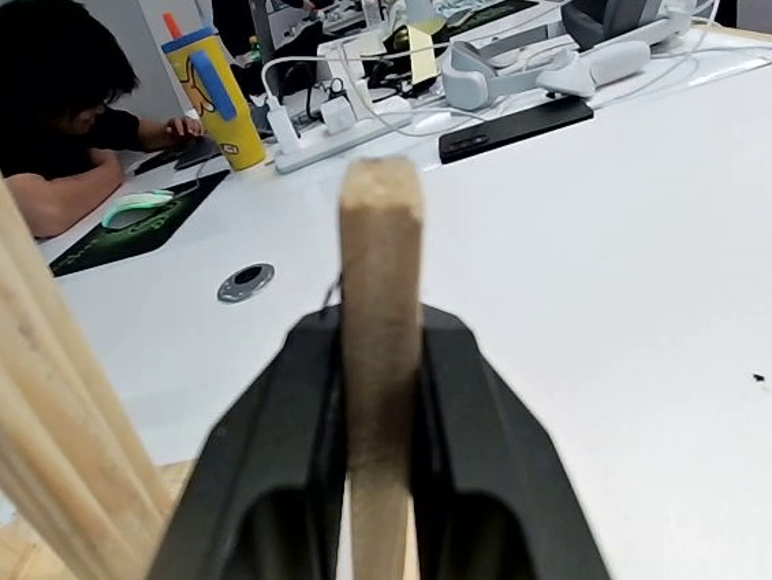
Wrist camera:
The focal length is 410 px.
the yellow cup width	7.8 cm
measured depth of the yellow cup	62.1 cm
